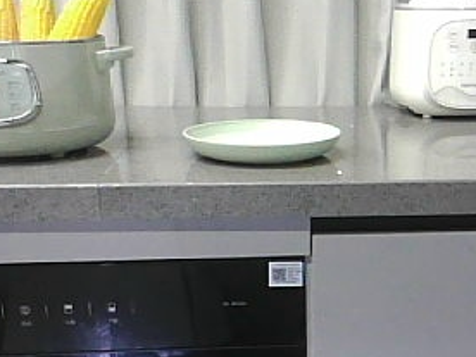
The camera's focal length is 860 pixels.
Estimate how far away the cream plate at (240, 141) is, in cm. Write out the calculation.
Real size ≈ 17.8 cm
Edge pixels: (187, 141), (335, 141)
Size in the image = 335 - 187 = 148 px
Distance from the camera = focal length × real size / size in the image = 860 × 17.8 / 148 = 103.4 cm
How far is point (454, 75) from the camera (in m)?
1.348
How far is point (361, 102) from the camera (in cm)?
156.3
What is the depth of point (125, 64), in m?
1.501
